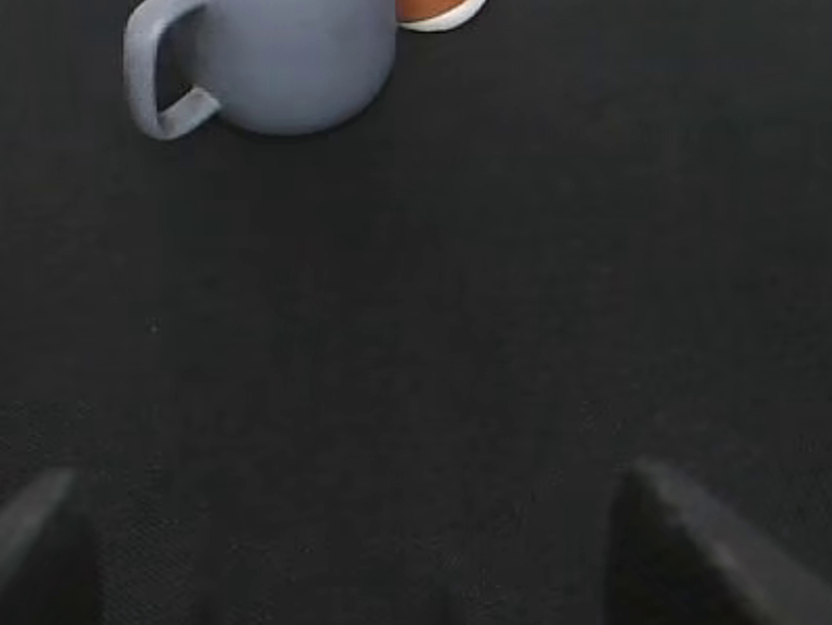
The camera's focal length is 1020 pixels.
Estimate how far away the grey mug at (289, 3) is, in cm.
31.3
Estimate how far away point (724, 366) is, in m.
0.268
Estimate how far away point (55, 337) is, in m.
0.287
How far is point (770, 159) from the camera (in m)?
0.310
